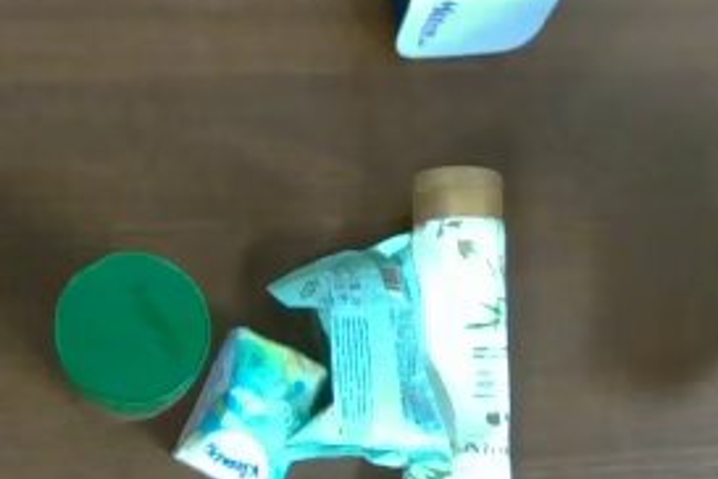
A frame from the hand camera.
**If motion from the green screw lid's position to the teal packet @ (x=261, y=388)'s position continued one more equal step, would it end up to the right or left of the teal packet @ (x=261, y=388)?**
right

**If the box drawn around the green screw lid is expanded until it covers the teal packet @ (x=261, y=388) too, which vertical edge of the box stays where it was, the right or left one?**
left

